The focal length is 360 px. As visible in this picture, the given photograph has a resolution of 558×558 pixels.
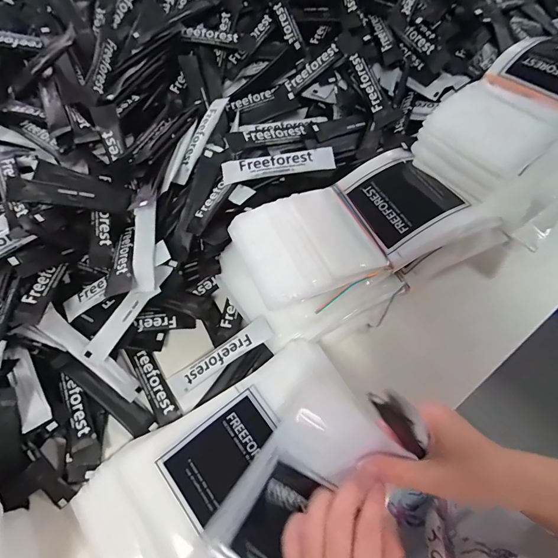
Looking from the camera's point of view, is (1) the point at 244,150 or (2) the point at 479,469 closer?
(2) the point at 479,469

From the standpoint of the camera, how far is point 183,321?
397 millimetres

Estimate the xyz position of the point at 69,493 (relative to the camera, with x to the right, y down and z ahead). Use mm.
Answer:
(-189, 193, 327)

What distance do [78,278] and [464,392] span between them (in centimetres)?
139.1

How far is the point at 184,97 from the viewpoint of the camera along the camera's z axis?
0.453 m

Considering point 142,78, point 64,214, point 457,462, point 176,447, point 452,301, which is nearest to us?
point 457,462

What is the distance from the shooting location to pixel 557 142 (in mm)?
369

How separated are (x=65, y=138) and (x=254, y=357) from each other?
1.010ft

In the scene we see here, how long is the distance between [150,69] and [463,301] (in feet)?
3.713

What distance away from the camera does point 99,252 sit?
37.4cm

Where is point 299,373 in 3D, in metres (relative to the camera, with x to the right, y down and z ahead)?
(0.019, 0.088, 0.337)

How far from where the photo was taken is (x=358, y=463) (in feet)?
0.913

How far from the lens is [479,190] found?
1.178 ft

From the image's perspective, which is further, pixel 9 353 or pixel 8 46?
pixel 8 46

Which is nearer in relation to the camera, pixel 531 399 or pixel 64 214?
pixel 64 214

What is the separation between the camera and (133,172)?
38.2cm

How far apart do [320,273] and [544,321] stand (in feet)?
3.882

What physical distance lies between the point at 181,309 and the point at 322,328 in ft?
0.498

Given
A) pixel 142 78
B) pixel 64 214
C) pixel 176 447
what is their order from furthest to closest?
pixel 142 78 → pixel 64 214 → pixel 176 447

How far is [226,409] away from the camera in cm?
34.8

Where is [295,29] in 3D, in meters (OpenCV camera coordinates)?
(0.022, -0.323, 0.472)

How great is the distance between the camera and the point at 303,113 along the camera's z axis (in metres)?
0.522

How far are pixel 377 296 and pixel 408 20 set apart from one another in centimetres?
35.0
